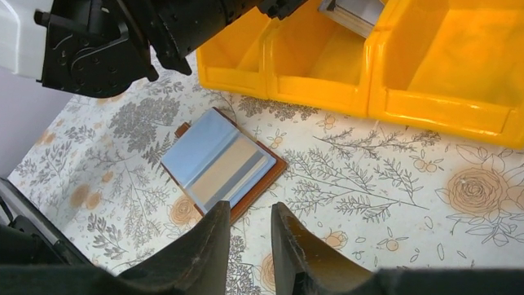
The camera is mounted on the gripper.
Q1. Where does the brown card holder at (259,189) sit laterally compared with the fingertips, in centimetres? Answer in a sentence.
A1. Centering the tool tip on the brown card holder calls for a sideways translation of 0.8 cm to the right.

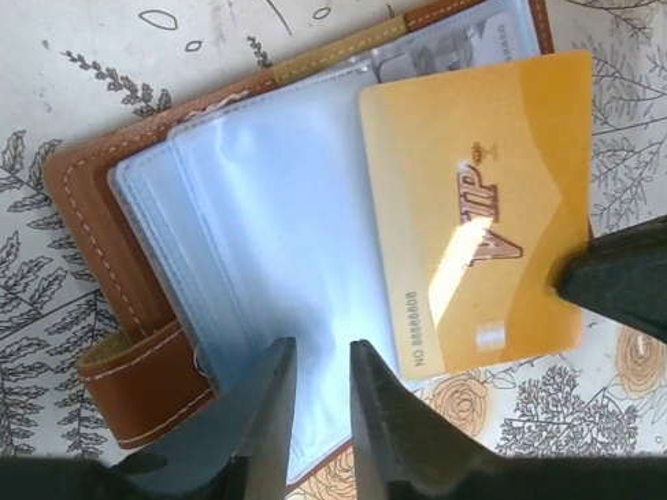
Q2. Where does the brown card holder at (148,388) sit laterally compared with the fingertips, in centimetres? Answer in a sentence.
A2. Centering the tool tip on the brown card holder calls for a sideways translation of 3.8 cm to the left.

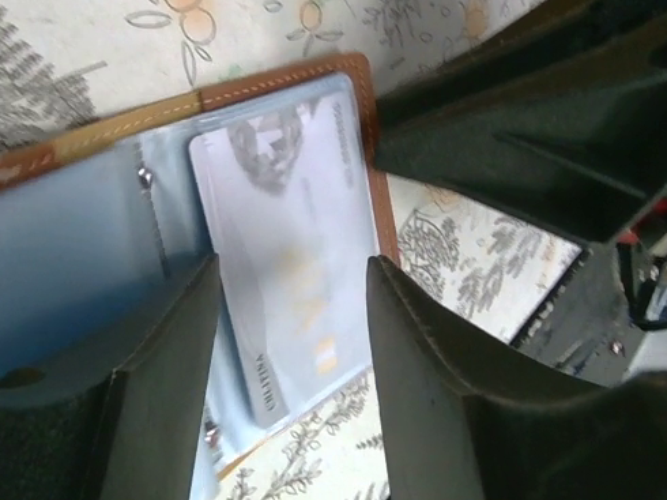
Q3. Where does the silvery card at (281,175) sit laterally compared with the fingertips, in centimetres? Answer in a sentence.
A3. Centering the tool tip on the silvery card calls for a sideways translation of 0.4 cm to the left.

